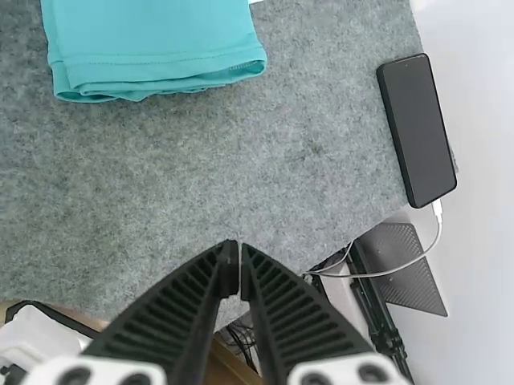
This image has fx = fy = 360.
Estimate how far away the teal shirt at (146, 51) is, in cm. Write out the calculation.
Actual size ≈ 14.5 cm
Opposite edges: (47, 51), (265, 51)
Size in pixels = 265 - 47 = 218 px
Distance = focal length × actual size / size in pixels = 360 × 14.5 / 218 = 23.9 cm
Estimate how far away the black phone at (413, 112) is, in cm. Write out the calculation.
Actual size ≈ 16.6 cm
Opposite edges: (400, 59), (436, 199)
Size in pixels = √((436 - 400)² + (199 - 59)²) = 145 px
Distance = focal length × actual size / size in pixels = 360 × 16.6 / 145 = 41.2 cm
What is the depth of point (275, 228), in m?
0.325
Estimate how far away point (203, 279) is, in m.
0.110
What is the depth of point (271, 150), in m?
0.324
